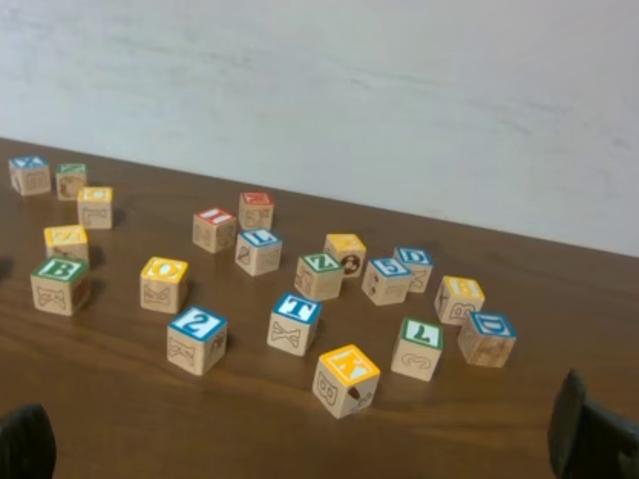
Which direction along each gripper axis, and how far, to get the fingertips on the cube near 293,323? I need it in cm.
Move 0.4 cm to the left, 11.0 cm down and 23.0 cm forward.
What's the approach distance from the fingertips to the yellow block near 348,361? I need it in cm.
Still 19.0 cm.
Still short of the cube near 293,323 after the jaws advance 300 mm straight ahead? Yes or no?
no
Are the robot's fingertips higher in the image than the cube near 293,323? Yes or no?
No.
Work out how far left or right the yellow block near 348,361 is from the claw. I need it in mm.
Estimate: 31 mm to the right.
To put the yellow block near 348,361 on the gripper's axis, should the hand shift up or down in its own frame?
It's down in the gripper's frame.
